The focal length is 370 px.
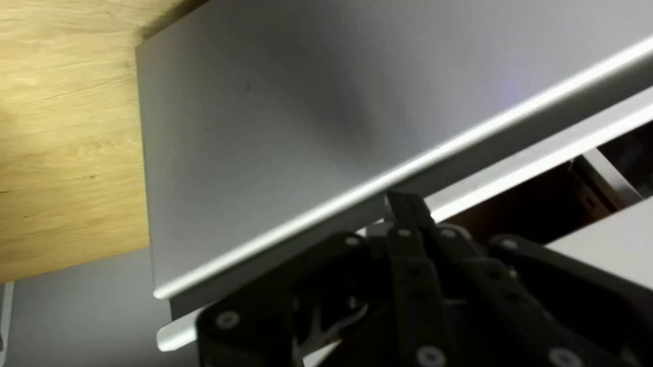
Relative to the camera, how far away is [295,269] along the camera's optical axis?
0.109 metres

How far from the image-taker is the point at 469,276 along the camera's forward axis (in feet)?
0.324

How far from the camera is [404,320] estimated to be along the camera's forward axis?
0.081 meters

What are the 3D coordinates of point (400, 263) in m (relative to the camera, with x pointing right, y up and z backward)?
(0.020, -0.022, -0.105)

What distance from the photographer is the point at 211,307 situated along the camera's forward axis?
3.74 inches

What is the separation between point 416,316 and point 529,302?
2.8 cm

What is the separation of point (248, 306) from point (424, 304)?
0.043 meters

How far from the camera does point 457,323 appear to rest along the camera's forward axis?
0.091m

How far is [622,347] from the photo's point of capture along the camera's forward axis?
9.0cm

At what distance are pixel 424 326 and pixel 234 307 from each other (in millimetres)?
46

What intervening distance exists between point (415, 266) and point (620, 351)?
52 mm

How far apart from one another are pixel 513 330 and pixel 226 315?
0.065 metres

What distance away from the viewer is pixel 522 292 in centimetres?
9.1

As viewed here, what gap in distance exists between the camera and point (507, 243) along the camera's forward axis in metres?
0.119

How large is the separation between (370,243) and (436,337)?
2.16 inches

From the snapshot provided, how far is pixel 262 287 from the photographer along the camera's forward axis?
10.1cm

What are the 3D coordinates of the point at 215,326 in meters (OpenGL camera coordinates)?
(-0.027, -0.033, -0.088)

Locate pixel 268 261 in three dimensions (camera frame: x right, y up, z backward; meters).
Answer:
(-0.035, -0.044, -0.216)
